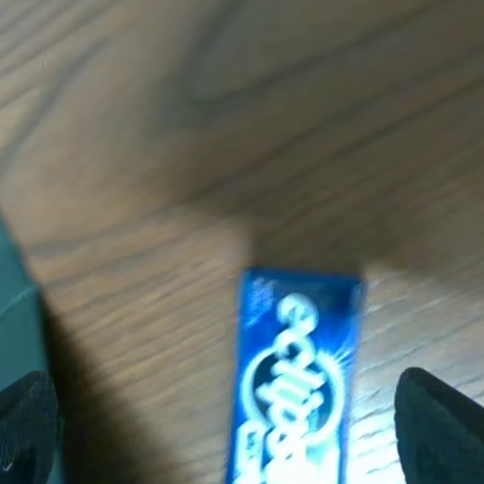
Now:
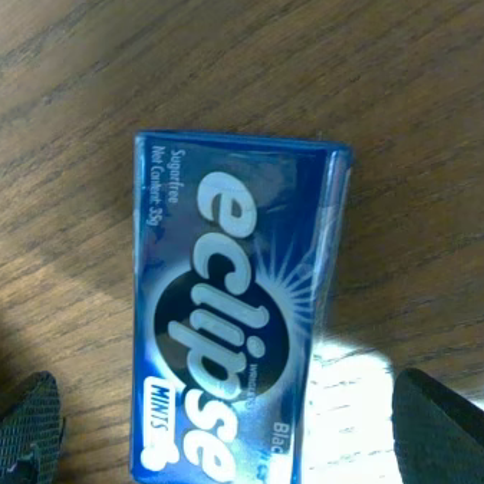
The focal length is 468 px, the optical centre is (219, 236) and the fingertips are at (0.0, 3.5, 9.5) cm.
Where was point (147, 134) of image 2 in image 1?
[250, 272]
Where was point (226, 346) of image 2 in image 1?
[297, 400]
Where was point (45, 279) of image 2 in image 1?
[157, 363]
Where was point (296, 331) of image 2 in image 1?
[342, 387]
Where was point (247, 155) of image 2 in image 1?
[312, 284]
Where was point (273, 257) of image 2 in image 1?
[326, 344]
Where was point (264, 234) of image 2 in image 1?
[320, 330]
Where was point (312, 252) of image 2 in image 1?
[349, 340]
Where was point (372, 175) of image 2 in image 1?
[379, 296]
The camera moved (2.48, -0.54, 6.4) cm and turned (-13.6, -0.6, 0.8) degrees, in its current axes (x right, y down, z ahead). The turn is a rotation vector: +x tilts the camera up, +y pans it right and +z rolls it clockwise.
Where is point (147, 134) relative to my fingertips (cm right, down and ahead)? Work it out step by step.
Match in image 1: (250, 272)
Lens distortion: small
Corrected for the turn = (250, 272) rotated by (13.6, 0.6, -0.8) degrees = (255, 160)
Parallax in x = 255 - 147 = 108 px
Pixels from centre = 255 - 219 = 36 px
Depth = (focal length * move right - pixels from centre * move ahead) / parallax = (468 * 2.48 - 36 * 6.4) / 108 = (1160.64 - 230.4) / 108 = 930.24 / 108 = 8.6 cm
Right of the camera = (x - centre x) * depth / focal length = (147 - 219) * 8.6 / 468 = -1.3 cm
Down from the camera = (y - centre y) * depth / focal length = (134 - 236) * 8.6 / 468 = -1.9 cm
Offset = (right, down, depth) - fingertips = (-1.3, -1.9, 8.6) - (0.0, 3.5, 9.5) = (-1.3, -5.4, -0.9) cm
Between the fingers? no
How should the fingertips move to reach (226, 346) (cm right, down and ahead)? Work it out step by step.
Match in image 1: (297, 400)
Lens distortion: small
Corrected for the turn = (297, 400) rotated by (13.6, 0.6, -0.8) degrees = (299, 282)
Parallax in x = 299 - 226 = 73 px
Pixels from centre = 299 - 219 = 80 px
Depth = (focal length * move right - pixels from centre * move ahead) / parallax = (468 * 2.48 - 80 * 6.4) / 73 = (1160.64 - 512) / 73 = 648.64 / 73 = 8.9 cm
Right of the camera = (x - centre x) * depth / focal length = (226 - 219) * 8.9 / 468 = 0.1 cm
Down from the camera = (y - centre y) * depth / focal length = (346 - 236) * 8.9 / 468 = 2.1 cm
Offset = (right, down, depth) - fingertips = (0.1, 2.1, 8.9) - (0.0, 3.5, 9.5) = (0.1, -1.4, -0.6) cm
Between the fingers? maybe
